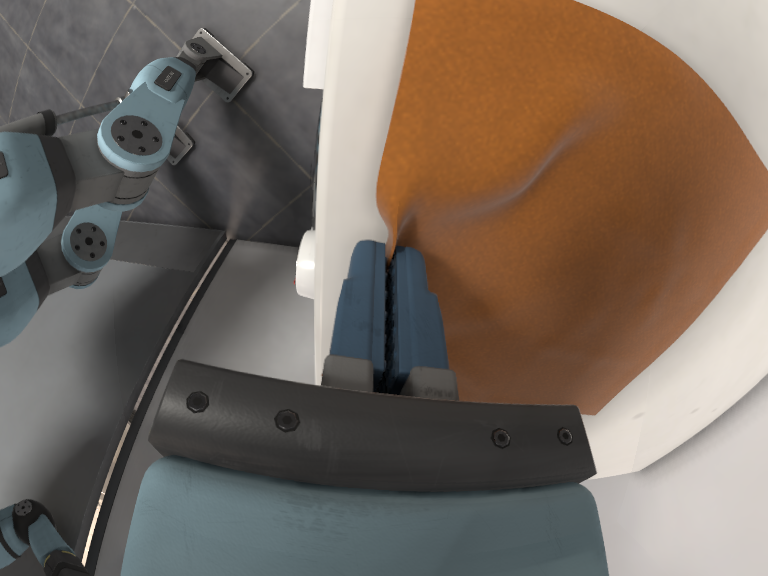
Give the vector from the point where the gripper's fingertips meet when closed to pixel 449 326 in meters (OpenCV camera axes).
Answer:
(0.036, 0.022, 0.046)

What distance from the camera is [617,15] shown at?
2.87 inches

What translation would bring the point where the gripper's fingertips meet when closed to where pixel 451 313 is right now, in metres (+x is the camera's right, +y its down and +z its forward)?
(0.035, 0.015, 0.038)

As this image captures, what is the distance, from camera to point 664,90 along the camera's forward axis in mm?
86

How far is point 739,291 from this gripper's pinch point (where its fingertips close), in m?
0.25

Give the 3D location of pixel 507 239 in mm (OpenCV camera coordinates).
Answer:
(53, -21, 141)

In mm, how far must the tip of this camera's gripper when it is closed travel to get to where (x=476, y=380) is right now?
121

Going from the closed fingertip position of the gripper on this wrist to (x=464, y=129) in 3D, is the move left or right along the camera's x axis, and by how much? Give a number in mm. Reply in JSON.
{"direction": "right", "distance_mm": 28}

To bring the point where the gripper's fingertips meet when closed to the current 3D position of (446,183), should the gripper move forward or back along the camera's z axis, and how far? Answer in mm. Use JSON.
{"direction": "back", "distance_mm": 26}

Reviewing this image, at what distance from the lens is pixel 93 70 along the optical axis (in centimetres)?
70.5

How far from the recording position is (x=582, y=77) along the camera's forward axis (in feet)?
0.30

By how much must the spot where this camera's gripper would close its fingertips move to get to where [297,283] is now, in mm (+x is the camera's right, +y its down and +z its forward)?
(-58, -1, 102)

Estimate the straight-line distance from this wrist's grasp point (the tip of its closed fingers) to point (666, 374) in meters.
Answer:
0.27

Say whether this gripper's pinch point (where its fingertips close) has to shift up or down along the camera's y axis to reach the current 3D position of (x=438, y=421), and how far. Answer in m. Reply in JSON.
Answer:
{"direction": "down", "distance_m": 0.029}

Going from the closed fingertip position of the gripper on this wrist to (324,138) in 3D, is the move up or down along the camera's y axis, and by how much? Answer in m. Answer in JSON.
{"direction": "up", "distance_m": 0.053}

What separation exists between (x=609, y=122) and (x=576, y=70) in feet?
0.08

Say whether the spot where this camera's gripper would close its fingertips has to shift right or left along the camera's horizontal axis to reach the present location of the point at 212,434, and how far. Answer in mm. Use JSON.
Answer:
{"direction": "left", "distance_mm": 29}

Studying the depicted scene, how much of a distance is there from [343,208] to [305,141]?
922 millimetres

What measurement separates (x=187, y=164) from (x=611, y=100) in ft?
3.98

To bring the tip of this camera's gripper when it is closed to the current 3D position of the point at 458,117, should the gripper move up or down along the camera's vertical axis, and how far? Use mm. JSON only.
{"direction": "up", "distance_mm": 53}
